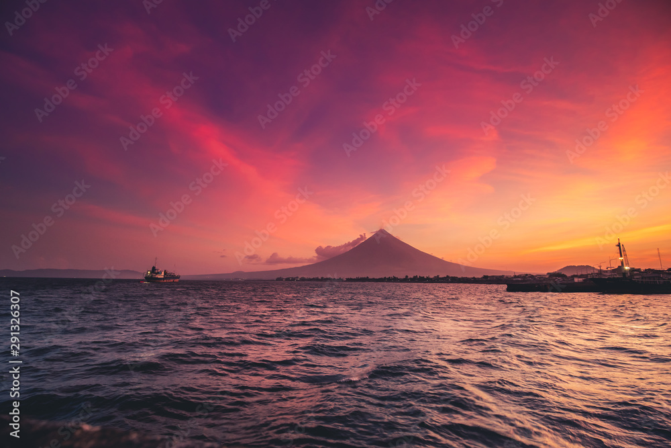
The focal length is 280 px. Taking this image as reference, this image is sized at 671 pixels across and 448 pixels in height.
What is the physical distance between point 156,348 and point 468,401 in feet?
45.2

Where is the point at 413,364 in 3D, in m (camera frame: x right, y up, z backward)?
(3.15, -5.65, -11.46)

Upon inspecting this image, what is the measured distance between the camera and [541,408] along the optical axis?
7.54 metres

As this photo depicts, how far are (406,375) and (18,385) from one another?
41.2 feet

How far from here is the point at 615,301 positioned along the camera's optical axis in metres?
49.5

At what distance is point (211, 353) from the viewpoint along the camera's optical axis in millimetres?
13125

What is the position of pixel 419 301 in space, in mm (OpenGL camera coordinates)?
(14704, -13591, -49688)

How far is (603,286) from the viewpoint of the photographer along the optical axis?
77.0 metres

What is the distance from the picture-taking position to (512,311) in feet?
111

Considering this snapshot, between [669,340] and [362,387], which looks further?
[669,340]

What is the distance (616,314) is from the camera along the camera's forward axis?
30.5 m

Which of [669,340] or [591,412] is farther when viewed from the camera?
[669,340]

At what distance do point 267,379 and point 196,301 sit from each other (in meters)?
41.2

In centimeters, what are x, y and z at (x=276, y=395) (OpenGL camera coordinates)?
(-179, -517, -859)

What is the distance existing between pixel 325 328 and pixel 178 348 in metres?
9.49

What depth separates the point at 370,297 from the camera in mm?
65438

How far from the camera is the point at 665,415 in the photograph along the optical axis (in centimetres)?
713

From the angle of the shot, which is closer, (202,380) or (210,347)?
(202,380)

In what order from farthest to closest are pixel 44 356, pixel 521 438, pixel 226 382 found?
pixel 44 356
pixel 226 382
pixel 521 438

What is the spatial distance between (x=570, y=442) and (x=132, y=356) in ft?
50.3

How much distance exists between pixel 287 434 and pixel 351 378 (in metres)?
4.10

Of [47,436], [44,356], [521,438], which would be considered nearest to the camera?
[47,436]

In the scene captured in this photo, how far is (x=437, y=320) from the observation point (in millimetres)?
25219
